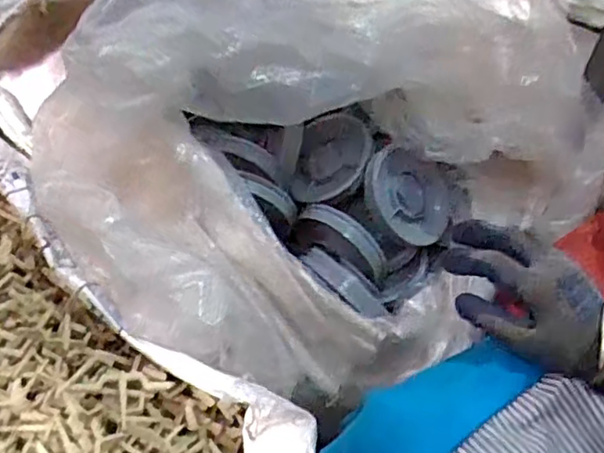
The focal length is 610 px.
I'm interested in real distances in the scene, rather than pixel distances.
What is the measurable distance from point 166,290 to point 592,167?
1.681 ft

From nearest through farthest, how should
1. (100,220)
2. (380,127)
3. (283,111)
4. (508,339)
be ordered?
(508,339) → (100,220) → (283,111) → (380,127)

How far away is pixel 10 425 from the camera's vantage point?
54.5cm

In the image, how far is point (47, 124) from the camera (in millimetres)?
624

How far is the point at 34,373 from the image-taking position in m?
0.594

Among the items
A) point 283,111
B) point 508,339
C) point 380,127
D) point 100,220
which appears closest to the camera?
point 508,339

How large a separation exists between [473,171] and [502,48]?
16.2 cm

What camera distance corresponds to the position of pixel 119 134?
59.8 cm

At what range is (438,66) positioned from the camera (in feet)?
2.536

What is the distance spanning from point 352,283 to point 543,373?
0.920 ft

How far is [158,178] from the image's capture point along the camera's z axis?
0.671 metres

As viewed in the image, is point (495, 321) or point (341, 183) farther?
point (341, 183)

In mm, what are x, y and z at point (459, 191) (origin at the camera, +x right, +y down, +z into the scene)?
(213, -47, 821)

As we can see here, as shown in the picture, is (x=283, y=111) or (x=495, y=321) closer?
(x=495, y=321)

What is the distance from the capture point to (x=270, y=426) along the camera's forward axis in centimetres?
58.1

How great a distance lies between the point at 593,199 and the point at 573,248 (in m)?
0.064

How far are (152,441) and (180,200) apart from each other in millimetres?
253

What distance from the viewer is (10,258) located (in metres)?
0.662

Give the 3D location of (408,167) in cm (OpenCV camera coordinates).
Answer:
(14.0, -7.7, 80.4)

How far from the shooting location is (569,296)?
1.553 feet

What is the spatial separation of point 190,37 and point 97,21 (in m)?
0.096

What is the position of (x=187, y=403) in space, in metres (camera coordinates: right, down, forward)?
(-0.116, 0.179, 0.620)

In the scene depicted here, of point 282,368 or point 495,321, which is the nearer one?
point 495,321
